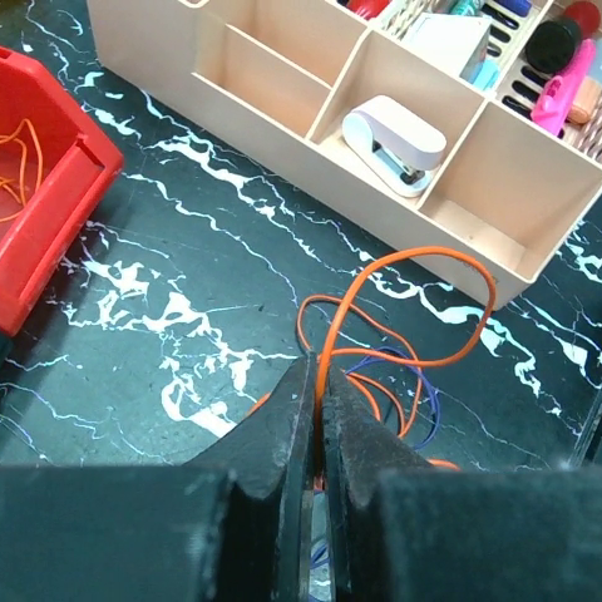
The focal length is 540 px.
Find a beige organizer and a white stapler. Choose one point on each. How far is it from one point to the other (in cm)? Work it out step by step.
Beige organizer: at (262, 65), depth ≈ 33.7 cm
White stapler: at (399, 144), depth ≈ 32.3 cm
Offset across the image ≈ 9.9 cm
Depth offset = 33.7 − 32.3 = 1.4 cm
Distance = √(offset across the image² + depth offset²) = √(9.9² + 1.4²) = 10.0 cm
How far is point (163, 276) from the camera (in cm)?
31.9
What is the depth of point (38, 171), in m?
0.286
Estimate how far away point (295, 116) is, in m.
0.356
